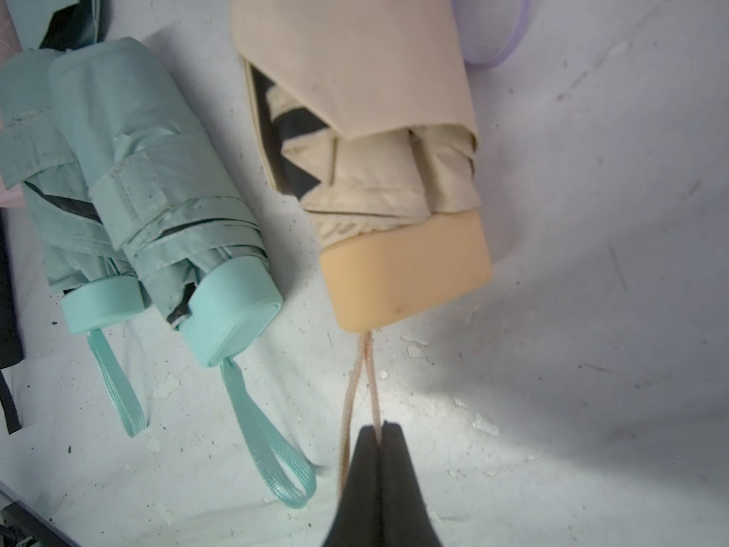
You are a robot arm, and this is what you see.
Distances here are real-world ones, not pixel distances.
From point [533, 151], how far is point [326, 414]?
135 mm
How far from the camera would you say point [385, 119] is?
70 mm
is point [326, 414] nearer to camera compared to point [533, 151]
Yes or no?
No
distance from camera to point [659, 177]?
85 mm
